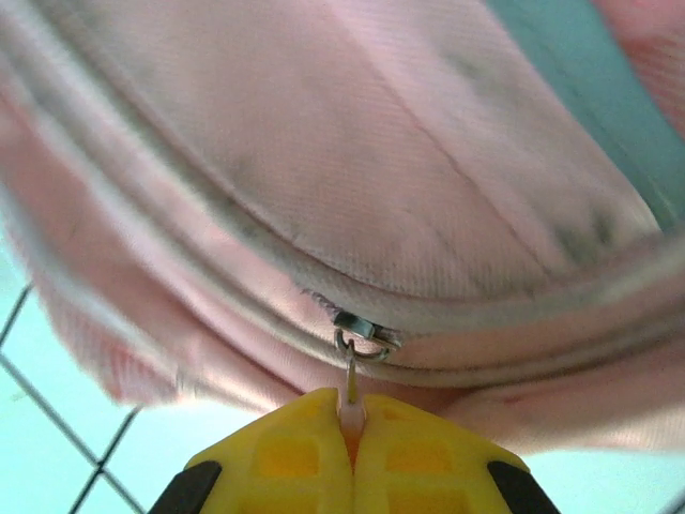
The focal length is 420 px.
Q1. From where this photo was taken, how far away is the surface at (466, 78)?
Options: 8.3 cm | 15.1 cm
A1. 15.1 cm

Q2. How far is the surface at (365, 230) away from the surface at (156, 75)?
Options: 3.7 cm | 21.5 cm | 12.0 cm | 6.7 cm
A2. 12.0 cm

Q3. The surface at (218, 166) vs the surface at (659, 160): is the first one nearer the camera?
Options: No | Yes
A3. No

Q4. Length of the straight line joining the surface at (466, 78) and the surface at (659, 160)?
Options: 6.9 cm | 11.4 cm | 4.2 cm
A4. 6.9 cm

